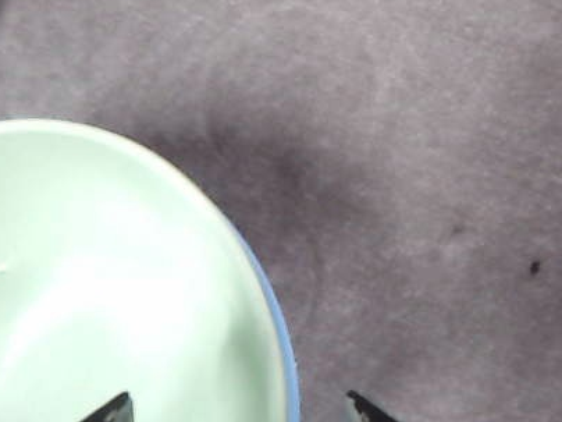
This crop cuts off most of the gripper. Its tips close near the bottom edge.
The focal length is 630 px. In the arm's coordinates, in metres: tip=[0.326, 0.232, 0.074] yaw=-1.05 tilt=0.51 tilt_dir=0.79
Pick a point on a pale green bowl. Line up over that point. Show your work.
Pale green bowl: at (28, 269)
Where the gripper would land: (248, 403)
Error right in the image ≈ -0.072 m
Error up in the image ≈ 0.038 m
Image right, in the arm's axes = (cos(yaw), sin(yaw)) = (cos(-1.05), sin(-1.05)) = (0.498, -0.867)
Image up, in the arm's axes = (-sin(yaw), cos(yaw)) = (0.867, 0.498)
Move = error right × image right + error up × image up = -0.072 × (0.498, -0.867) + 0.038 × (0.867, 0.498) = (-0.003, 0.081) m
Target = tip + move = (0.326, 0.232) + (-0.003, 0.081) = (0.323, 0.313) m
Distance to move = √((-0.003)² + 0.081²) = 0.081 m
Already lined up (within 0.02 m)? 0.081 ≥ 0.02, so no
